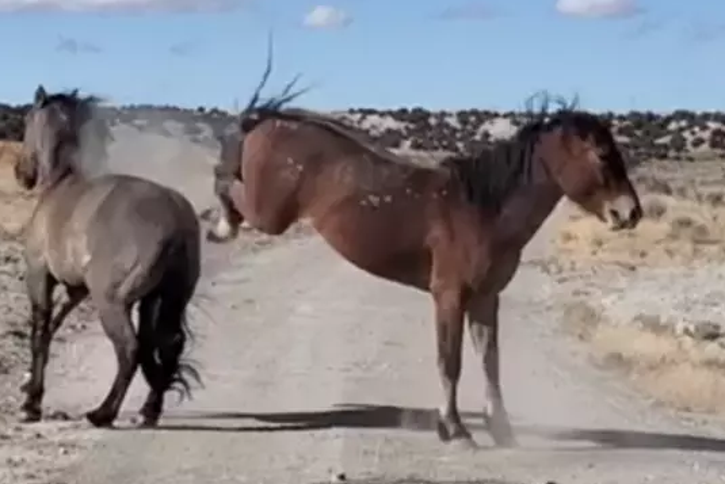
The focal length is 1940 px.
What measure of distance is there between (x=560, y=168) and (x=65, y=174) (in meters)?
3.81

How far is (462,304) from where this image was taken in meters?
13.0

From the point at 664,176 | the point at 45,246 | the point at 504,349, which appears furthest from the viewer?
the point at 664,176

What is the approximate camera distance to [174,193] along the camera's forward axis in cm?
1386

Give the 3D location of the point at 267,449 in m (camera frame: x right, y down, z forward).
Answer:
(-0.60, 1.31, 12.40)

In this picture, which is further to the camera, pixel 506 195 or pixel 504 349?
pixel 504 349

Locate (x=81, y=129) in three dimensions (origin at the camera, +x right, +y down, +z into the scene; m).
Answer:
(-2.11, -0.85, 14.69)

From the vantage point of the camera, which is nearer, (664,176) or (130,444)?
(130,444)

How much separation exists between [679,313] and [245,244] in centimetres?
1247

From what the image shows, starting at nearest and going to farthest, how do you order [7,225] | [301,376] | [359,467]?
[359,467] → [301,376] → [7,225]

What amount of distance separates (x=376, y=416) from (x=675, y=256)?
76.2ft

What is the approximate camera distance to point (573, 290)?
29242 mm

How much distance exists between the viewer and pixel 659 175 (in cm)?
7832

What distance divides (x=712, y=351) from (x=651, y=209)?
1075 inches

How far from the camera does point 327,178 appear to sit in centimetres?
1314

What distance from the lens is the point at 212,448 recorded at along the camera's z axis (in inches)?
489

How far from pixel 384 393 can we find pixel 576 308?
1000cm

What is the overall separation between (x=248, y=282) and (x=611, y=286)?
601 cm

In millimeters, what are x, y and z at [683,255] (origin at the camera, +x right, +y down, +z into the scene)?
(6152, 264, 36984)

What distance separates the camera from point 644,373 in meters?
18.3

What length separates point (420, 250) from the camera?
13067 mm

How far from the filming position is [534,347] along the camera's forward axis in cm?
2057

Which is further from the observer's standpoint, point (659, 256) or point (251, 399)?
point (659, 256)
